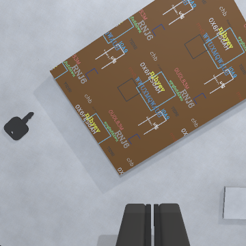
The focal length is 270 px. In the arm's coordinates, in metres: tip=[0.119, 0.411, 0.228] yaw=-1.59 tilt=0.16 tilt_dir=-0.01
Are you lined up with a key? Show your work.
Key: pixel (18, 126)
Where the gripper would land: (151, 122)
Offset right in the image: about -0.180 m
Offset up in the image: about -0.007 m
Image right, in the arm's axes = (cos(yaw), sin(yaw)) = (cos(-1.59), sin(-1.59)) = (-0.019, -1.000)
Image up, in the arm's axes = (-sin(yaw), cos(yaw)) = (1.000, -0.019)
Move = offset right * image right + offset up * image up = -0.180 * (-0.019, -1.000) + (-0.007) * (1.000, -0.019) = (-0.004, 0.180) m
Goal = tip + move = (0.119, 0.411) + (-0.004, 0.180) = (0.115, 0.591) m
Distance to move = sqrt((-0.004)^2 + 0.180^2) = 0.180 m
Lined up (within 0.02 m)? 0.180 >= 0.02, so no
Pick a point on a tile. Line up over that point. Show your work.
Tile: pixel (240, 202)
Where the gripper would land: (151, 122)
Offset right in the image: about 0.123 m
Offset up in the image: about -0.117 m
Image right, in the arm's axes = (cos(yaw), sin(yaw)) = (cos(-1.59), sin(-1.59)) = (-0.019, -1.000)
Image up, in the arm's axes = (-sin(yaw), cos(yaw)) = (1.000, -0.019)
Move = offset right * image right + offset up * image up = 0.123 * (-0.019, -1.000) + (-0.117) * (1.000, -0.019) = (-0.119, -0.121) m
Goal = tip + move = (0.119, 0.411) + (-0.119, -0.121) = (0.000, 0.290) m
Distance to move = sqrt((-0.119)^2 + (-0.121)^2) = 0.170 m
Lined up before moving (within 0.02 m)? 0.170 >= 0.02, so no
